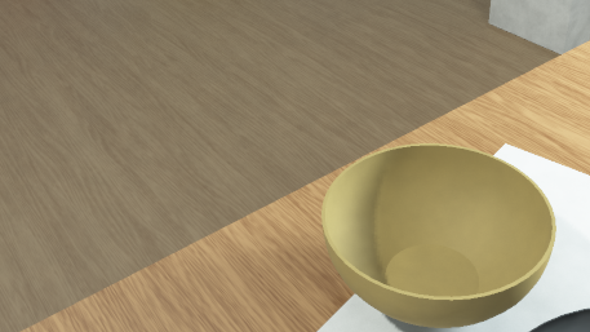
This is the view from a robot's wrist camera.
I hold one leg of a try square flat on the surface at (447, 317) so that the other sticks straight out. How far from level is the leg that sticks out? 13°
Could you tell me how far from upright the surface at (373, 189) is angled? 24°
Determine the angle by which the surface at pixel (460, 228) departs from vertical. 52°
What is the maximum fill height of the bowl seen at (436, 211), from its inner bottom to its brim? 6.5 centimeters
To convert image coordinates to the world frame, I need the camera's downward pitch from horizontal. 38°
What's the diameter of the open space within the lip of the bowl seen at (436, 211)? 15.2 centimeters
